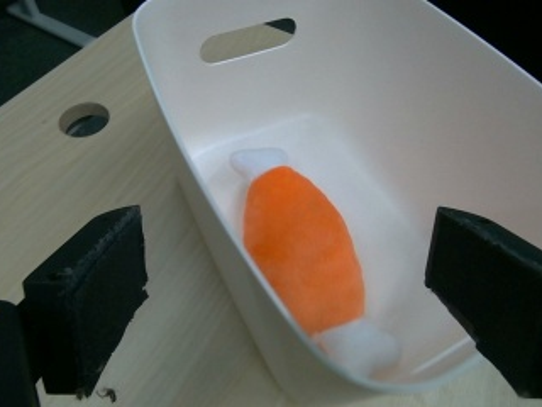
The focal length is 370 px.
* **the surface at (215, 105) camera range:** 317 mm
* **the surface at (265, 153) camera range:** 312 mm
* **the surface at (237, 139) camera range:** 349 mm
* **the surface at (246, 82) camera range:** 313 mm
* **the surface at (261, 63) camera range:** 307 mm
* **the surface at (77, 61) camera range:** 403 mm
